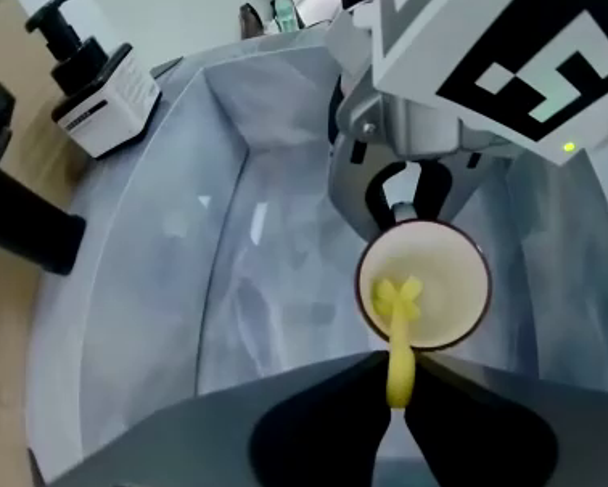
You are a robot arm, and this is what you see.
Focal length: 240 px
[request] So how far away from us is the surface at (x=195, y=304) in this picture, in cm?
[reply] 26.5 cm.
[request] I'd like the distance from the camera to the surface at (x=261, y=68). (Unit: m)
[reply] 0.229 m.
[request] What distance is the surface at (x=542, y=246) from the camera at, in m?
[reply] 0.139 m.
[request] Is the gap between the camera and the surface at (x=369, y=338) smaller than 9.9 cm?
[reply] Nope.
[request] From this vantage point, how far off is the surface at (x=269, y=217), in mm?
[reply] 296 mm.
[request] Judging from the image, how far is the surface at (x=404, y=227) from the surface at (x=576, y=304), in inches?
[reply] 5.5 in.
